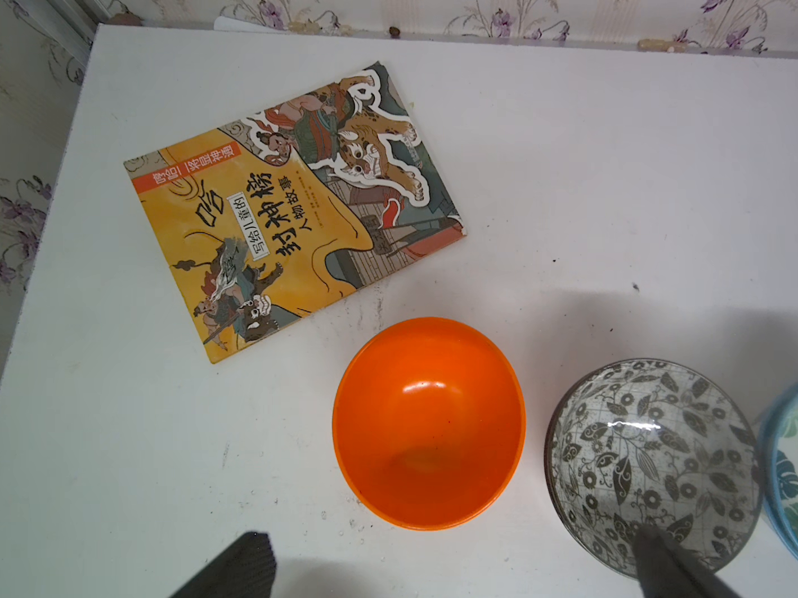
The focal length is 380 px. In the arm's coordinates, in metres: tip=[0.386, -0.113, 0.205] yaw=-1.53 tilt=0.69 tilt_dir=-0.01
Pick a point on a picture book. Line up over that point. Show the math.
Picture book: pixel (294, 211)
Where the gripper would land: (444, 469)
Offset right in the picture ≈ -0.126 m
Offset up in the picture ≈ 0.192 m
Picture right, in the arm's axes = (cos(yaw), sin(yaw)) = (cos(-1.53), sin(-1.53)) = (0.041, -0.999)
Picture up, in the arm's axes = (-sin(yaw), cos(yaw)) = (0.999, 0.041)
Move = offset right * picture right + offset up * picture up = -0.126 * (0.041, -0.999) + 0.192 * (0.999, 0.041) = (0.187, 0.134) m
New position = tip + move = (0.386, -0.113) + (0.187, 0.134) = (0.573, 0.021) m
Distance to move = sqrt(0.187^2 + 0.134^2) = 0.230 m
Lined up before the move (within 0.02 m)? 0.230 >= 0.02, so no
